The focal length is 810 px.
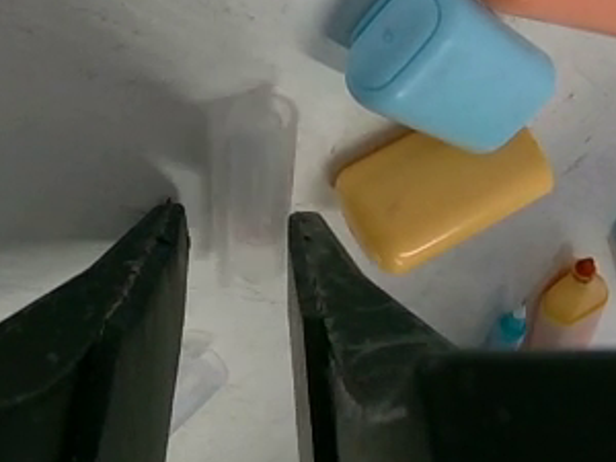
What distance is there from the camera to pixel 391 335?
90mm

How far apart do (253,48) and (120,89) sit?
2.3 centimetres

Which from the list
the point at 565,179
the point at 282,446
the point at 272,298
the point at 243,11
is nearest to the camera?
the point at 243,11

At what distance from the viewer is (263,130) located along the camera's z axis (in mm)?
143

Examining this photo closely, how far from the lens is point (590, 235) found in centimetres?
26.2

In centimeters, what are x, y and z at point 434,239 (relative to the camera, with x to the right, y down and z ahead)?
(2.4, 0.1, 16.0)

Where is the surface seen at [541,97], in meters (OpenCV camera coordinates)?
(0.042, -0.024, 0.146)

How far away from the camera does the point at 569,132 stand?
0.668 ft

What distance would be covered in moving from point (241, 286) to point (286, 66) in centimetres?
6.1

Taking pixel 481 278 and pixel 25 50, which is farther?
pixel 481 278

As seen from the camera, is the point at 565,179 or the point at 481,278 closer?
the point at 565,179

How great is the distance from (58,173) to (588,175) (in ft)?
0.509

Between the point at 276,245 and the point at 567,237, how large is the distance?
0.119 metres

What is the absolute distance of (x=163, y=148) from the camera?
0.134 meters

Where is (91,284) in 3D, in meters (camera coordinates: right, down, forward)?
(-0.028, 0.007, 0.105)

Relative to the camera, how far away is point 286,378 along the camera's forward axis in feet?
0.750

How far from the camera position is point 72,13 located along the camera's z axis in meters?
0.105

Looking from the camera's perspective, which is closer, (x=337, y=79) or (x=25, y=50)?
(x=25, y=50)

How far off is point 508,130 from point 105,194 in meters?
0.073

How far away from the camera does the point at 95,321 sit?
9.2cm

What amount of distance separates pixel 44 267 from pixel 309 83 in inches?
2.25

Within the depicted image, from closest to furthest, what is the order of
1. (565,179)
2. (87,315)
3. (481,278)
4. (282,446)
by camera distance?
1. (87,315)
2. (565,179)
3. (481,278)
4. (282,446)

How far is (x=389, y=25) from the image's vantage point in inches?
4.92
